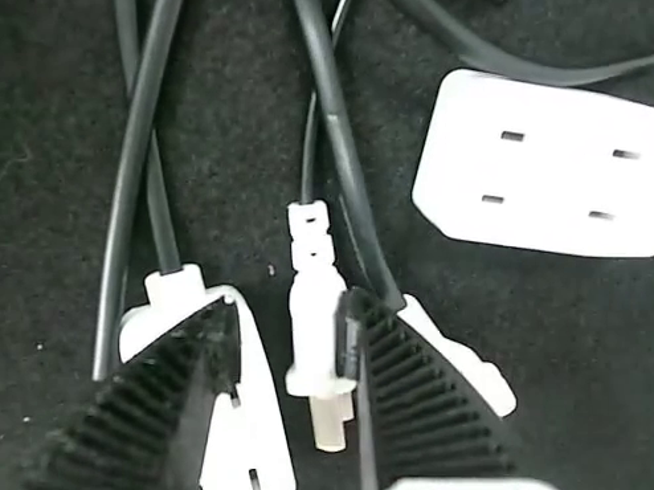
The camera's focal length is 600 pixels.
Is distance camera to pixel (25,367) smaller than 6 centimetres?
nope
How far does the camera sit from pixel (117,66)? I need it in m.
0.111 metres
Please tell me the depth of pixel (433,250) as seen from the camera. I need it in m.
0.136 metres
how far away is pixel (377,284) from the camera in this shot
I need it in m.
0.130 metres
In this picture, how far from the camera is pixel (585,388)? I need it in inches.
6.2 inches
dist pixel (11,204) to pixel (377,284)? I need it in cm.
7.8 centimetres
